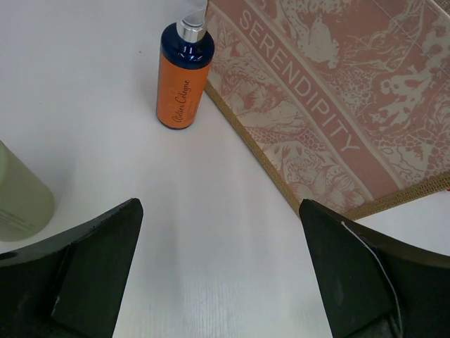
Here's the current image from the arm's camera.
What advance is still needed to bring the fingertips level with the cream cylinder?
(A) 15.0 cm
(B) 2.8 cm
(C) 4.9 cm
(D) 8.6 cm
C
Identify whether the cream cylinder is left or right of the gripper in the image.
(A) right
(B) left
B
